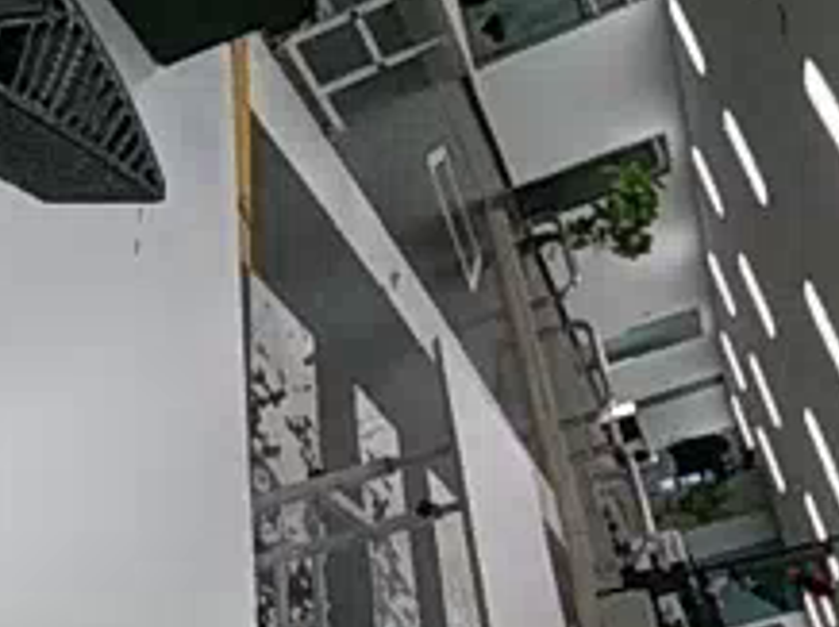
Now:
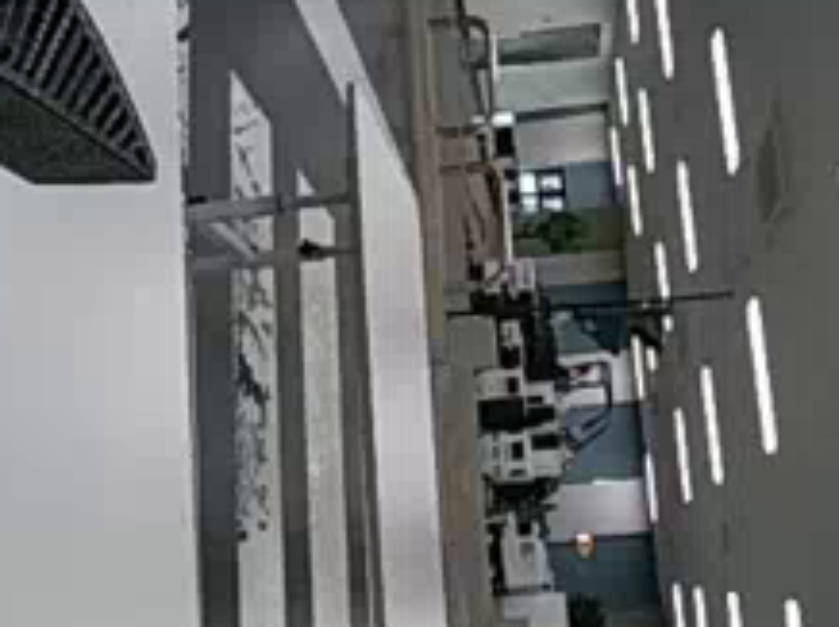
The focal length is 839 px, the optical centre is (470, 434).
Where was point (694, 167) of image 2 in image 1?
[820, 411]
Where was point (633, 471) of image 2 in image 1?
out of view
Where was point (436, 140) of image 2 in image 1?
[561, 433]
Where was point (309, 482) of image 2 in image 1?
out of view
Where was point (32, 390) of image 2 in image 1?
[70, 508]
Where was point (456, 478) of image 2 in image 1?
out of view
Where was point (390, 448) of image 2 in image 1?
out of view
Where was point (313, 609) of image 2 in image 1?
out of view
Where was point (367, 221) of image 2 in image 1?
[467, 454]
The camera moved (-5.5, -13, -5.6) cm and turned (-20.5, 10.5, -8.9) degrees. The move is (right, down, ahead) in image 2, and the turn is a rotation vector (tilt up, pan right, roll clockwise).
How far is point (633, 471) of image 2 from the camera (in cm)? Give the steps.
Same point in image 1: out of view, so can't triangulate
Depth ~ 1064.9 cm
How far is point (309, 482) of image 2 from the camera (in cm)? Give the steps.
Same point in image 1: out of view, so can't triangulate
Depth ~ 338.1 cm
